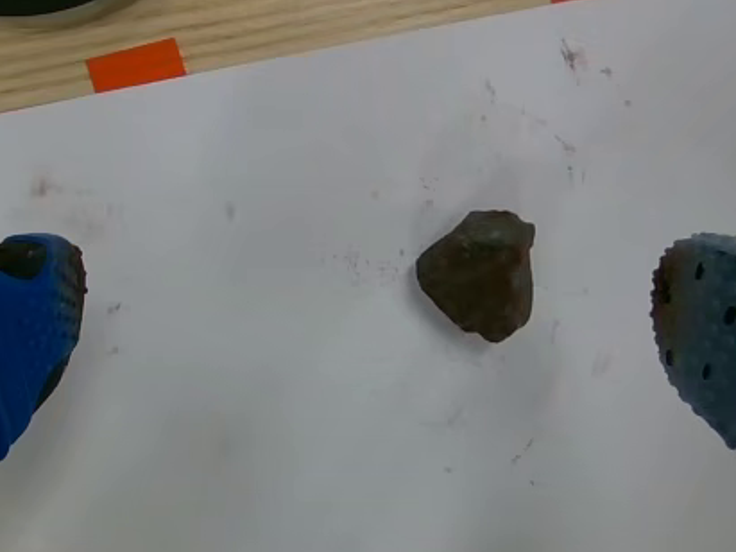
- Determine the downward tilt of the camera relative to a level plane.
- 80 degrees
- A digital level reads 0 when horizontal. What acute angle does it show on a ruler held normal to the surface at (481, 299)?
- 52 degrees
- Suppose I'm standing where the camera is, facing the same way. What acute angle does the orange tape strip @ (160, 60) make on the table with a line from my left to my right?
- 12 degrees
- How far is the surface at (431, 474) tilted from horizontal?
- 0 degrees
